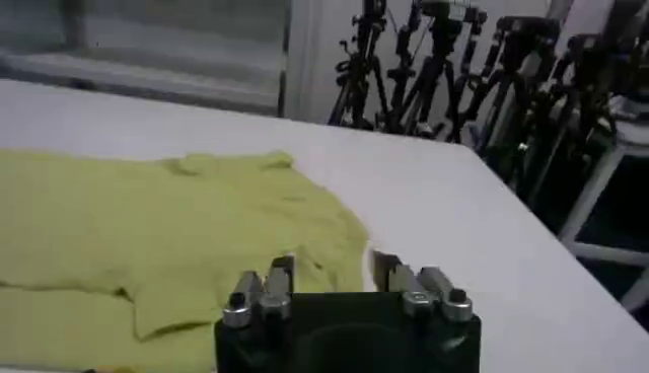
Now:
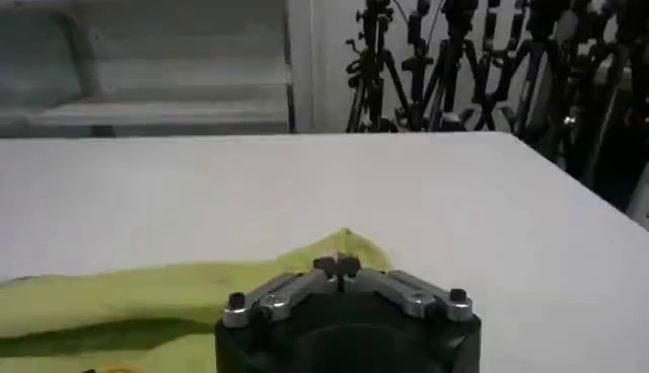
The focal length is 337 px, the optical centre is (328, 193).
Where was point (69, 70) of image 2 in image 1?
[57, 18]
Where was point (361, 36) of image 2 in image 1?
[354, 40]
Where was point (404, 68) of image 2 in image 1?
[388, 76]
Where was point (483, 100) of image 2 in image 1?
[455, 117]
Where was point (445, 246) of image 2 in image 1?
[401, 222]
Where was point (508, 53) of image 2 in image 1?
[482, 78]
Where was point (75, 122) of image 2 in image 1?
[61, 72]
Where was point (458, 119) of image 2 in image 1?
[431, 130]
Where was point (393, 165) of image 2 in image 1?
[369, 158]
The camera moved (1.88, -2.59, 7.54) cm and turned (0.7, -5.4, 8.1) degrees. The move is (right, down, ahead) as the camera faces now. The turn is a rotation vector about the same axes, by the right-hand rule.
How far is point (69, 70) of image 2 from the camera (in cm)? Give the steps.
Match in image 1: (57, 18)
Lens distortion: small
Without the rotation = (57, 18) rotated by (-0.7, 5.4, -8.1) degrees = (88, 70)
Shift in x = 88 - 69 = 19 px
Pixels from centre = 88 - 328 = -240 px
Depth = (focal length × move right - pixels from centre × move ahead) / shift = (337 × 1.88 - (-240) × 7.54) / 19 = (633.56 - (-1809.6)) / 19 = 2443.16 / 19 = 128.6 cm
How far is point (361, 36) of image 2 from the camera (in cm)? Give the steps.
Match in image 1: (354, 40)
Lens distortion: small
Without the rotation = (354, 40) rotated by (-0.7, 5.4, -8.1) degrees = (364, 39)
Shift in x = 364 - 361 = 3 px, too small to triangulate
Estimated depth ≈ 107.9 cm
